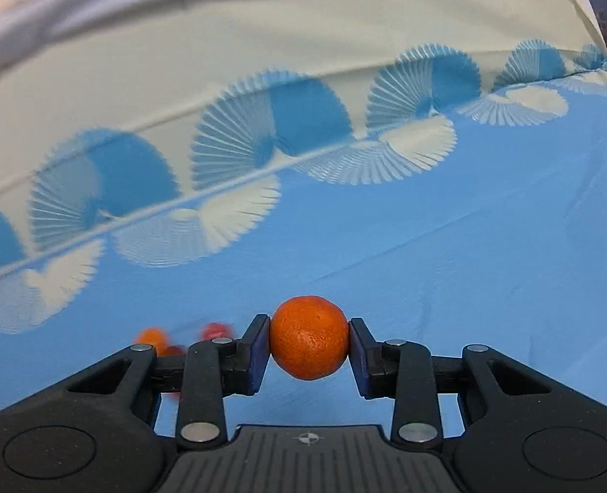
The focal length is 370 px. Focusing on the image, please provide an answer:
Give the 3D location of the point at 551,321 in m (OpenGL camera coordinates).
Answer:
(0.202, -0.062, -0.249)

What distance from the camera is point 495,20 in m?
0.577

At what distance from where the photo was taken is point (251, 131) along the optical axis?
56.0cm

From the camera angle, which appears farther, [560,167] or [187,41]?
[187,41]

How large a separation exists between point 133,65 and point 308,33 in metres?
0.283

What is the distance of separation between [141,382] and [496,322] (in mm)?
278

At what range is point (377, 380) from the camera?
94mm

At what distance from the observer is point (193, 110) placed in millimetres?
526

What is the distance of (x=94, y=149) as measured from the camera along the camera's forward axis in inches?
19.69

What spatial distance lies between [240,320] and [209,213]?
9.03 inches

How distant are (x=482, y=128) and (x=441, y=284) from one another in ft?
1.162

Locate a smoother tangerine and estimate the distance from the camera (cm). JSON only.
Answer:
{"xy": [309, 337], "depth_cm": 12.9}

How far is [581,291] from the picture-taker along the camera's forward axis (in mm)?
256

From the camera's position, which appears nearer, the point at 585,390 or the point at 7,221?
the point at 585,390

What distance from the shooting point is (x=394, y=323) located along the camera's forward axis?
302mm

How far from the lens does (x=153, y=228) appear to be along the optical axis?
0.539 metres

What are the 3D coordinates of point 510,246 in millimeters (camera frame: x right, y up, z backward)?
(207, -1, -330)

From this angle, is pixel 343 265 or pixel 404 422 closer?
pixel 404 422
